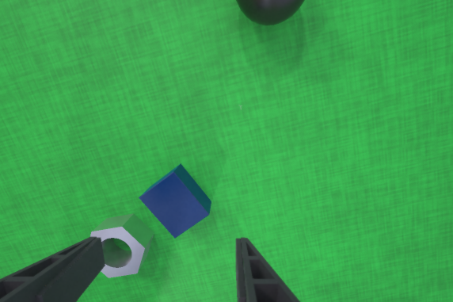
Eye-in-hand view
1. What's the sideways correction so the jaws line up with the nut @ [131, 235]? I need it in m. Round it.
0.04 metres to the left to line up with the nut @ [131, 235].
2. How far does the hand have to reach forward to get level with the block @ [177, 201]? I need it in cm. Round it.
4 centimetres.
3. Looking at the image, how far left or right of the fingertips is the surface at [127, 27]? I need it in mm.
Maybe 36 millimetres to the left.
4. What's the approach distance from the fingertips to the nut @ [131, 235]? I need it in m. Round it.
Around 0.04 metres forward.
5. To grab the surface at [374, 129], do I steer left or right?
right
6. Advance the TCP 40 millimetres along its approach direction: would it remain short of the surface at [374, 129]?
yep
